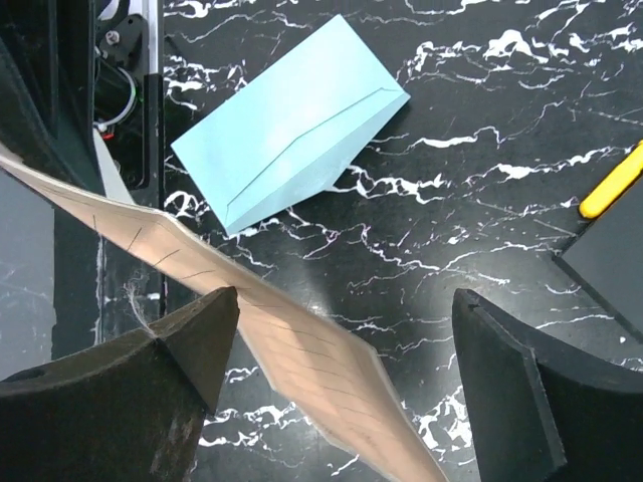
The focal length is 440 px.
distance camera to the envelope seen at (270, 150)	43.0 cm
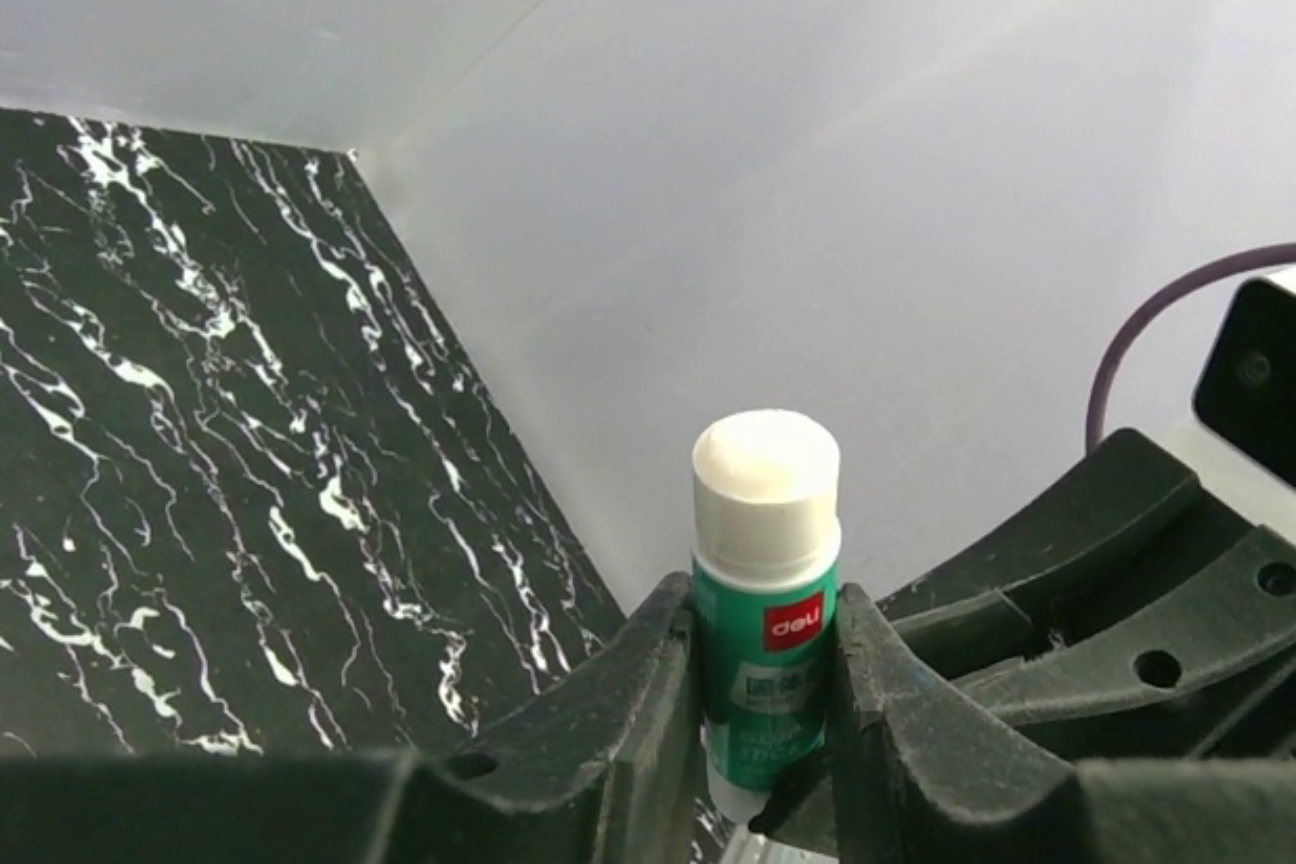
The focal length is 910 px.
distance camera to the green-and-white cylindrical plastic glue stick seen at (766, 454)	10.5 cm
